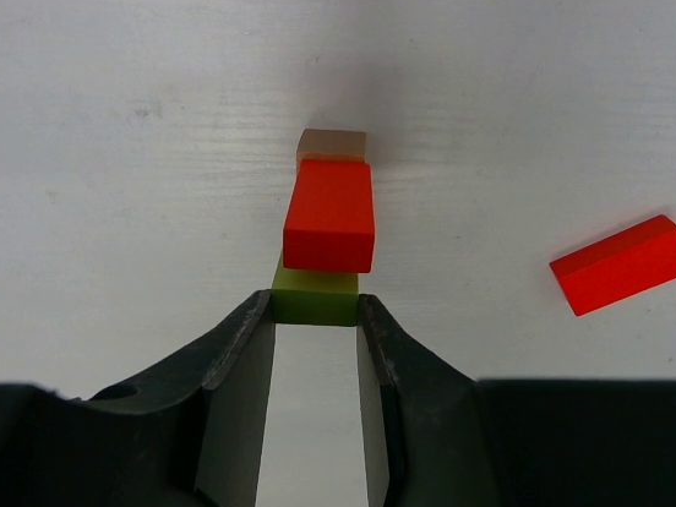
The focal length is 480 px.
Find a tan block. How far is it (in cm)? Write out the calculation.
Pixel: (321, 143)
Endpoints: (298, 147), (365, 147)
Span in pixels = 365 − 298 = 67 px
True span ≈ 2.4 cm
Distance = focal length × true span / span in pixels = 480 × 2.4 / 67 = 17.2 cm
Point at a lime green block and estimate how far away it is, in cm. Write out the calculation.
Pixel: (307, 296)
Endpoints: (272, 290), (356, 297)
Span in pixels = √((356 − 272)² + (297 − 290)²) = 84 px
True span ≈ 2.4 cm
Distance = focal length × true span / span in pixels = 480 × 2.4 / 84 = 13.7 cm
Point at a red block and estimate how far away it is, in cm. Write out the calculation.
Pixel: (645, 256)
Endpoints: (611, 237), (633, 294)
Span in pixels = √((633 − 611)² + (294 − 237)²) = 61 px
True span ≈ 2.7 cm
Distance = focal length × true span / span in pixels = 480 × 2.7 / 61 = 21.2 cm
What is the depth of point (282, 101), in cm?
18.0
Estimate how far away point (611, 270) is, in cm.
19.9
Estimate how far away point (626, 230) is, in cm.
20.2
